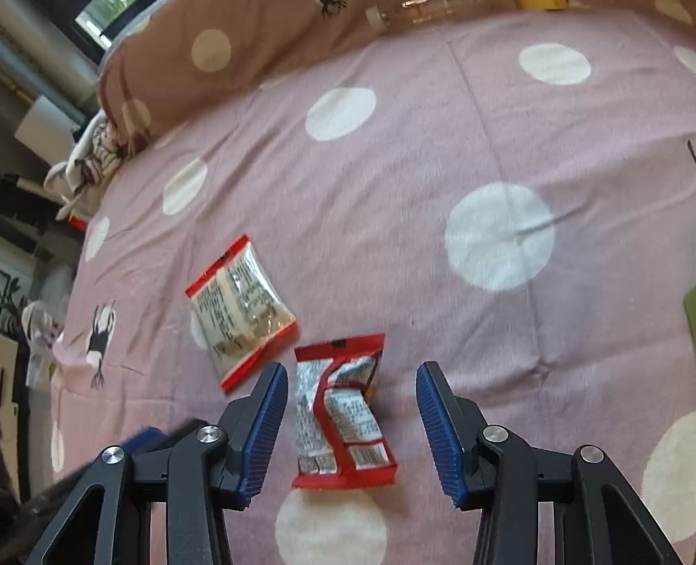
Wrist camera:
Of the brown bolster at (257, 16) and the bedspread at (409, 169), is the latter farther from the camera? Reply YES or NO. Answer: NO
What's the range from the camera to the surface at (474, 354) (cm)? No need to be exact. Answer: 16 centimeters
Estimate the camera's range to the surface at (459, 430). I need it in cm. No need to be exact. Answer: 8 centimeters
Camera distance of the surface at (388, 222) (cm)? No need to be exact. Answer: 22 centimeters
